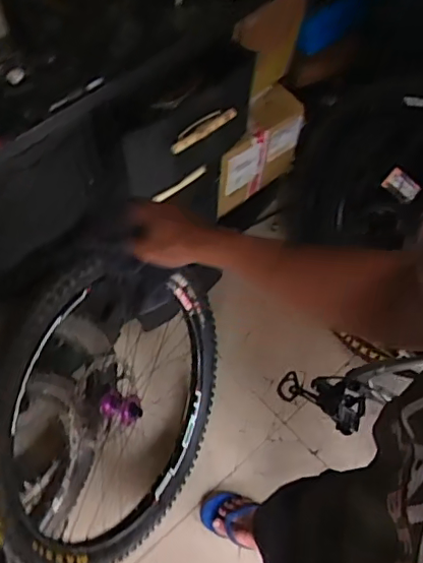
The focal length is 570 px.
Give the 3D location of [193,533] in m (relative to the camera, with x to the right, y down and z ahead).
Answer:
(-0.043, 0.602, 1.353)

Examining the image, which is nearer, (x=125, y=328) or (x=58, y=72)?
(x=58, y=72)

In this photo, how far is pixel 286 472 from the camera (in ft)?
4.71

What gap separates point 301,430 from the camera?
1495 mm

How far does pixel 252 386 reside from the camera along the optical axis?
1539mm

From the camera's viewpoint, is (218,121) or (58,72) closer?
(58,72)

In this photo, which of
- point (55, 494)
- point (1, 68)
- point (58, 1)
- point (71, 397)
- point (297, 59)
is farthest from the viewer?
point (297, 59)

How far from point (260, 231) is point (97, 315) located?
62.9cm

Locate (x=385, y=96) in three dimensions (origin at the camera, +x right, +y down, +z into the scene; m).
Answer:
(0.397, -0.423, 1.329)

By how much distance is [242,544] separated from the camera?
1315 millimetres

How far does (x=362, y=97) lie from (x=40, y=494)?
1.22 meters

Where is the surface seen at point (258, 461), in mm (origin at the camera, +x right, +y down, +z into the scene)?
(120, 459, 1450)

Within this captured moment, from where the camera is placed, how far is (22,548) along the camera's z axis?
38.79 inches

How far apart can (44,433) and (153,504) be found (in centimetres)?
34.4

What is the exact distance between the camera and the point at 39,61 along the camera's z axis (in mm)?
910

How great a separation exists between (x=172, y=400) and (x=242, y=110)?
71.3 centimetres

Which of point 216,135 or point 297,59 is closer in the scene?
point 216,135

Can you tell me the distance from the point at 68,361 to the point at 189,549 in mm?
544

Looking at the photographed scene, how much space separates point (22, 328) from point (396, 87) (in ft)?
3.16

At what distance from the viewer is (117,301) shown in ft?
4.59

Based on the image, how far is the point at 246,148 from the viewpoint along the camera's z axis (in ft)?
4.67

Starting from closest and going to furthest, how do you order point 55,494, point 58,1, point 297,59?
point 58,1, point 55,494, point 297,59

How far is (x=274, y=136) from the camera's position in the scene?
1.46 m
